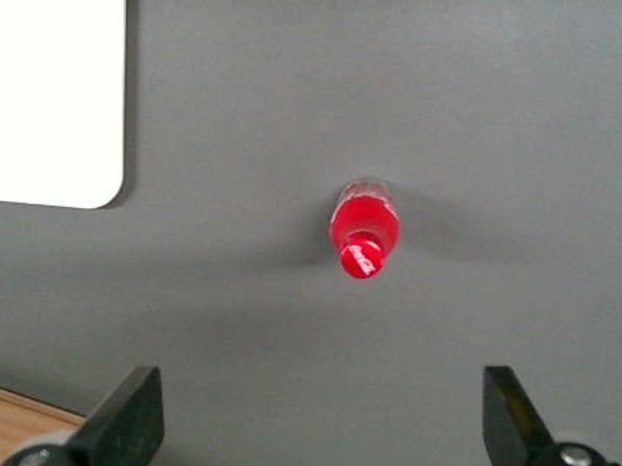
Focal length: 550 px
### How far forward of the tool tip is the bottle at <364, 227>, along the tool axis?
205 millimeters

### does the gripper's pointing line pass within 8 millimeters of the bottle at <364, 227>
Return a boolean.
false

